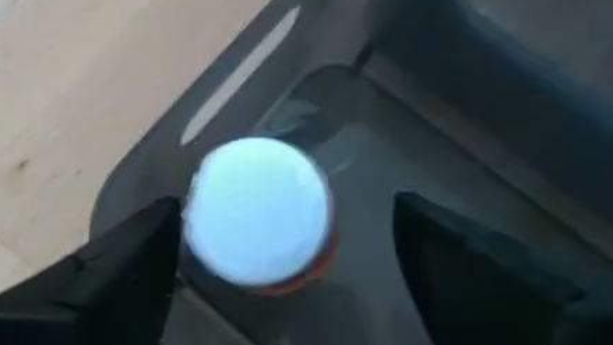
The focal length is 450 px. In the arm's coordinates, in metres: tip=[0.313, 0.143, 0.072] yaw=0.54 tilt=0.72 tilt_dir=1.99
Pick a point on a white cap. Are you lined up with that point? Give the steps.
White cap: pixel (212, 225)
Going straight down, the gripper lands at: (284, 210)
Error right in the image ~ -0.017 m
Error up in the image ~ -0.006 m
Image right, in the arm's axes = (cos(yaw), sin(yaw)) = (cos(0.54), sin(0.54)) = (0.858, 0.514)
Image up, in the arm's axes = (-sin(yaw), cos(yaw)) = (-0.514, 0.858)
Move = error right * image right + error up * image up = -0.017 * (0.858, 0.514) + (-0.006) * (-0.514, 0.858) = (-0.012, -0.014) m
New position = tip + move = (0.313, 0.143) + (-0.012, -0.014) = (0.301, 0.129) m
Length of the move = sqrt((-0.012)**2 + (-0.014)**2) = 0.018 m
Lined up (within 0.02 m)? 0.018 < 0.02, so yes
